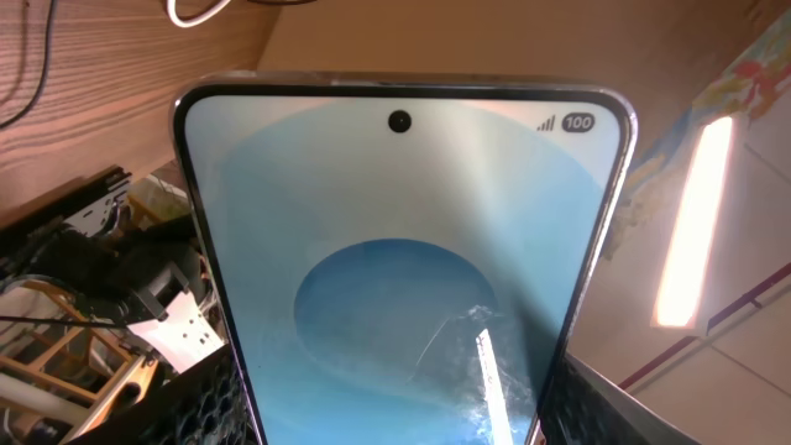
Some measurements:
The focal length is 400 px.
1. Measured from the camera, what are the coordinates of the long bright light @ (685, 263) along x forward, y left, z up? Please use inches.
(78.1, -56.9, -8.0)
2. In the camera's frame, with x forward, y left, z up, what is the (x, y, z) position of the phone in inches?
(2.8, 0.0, 0.1)
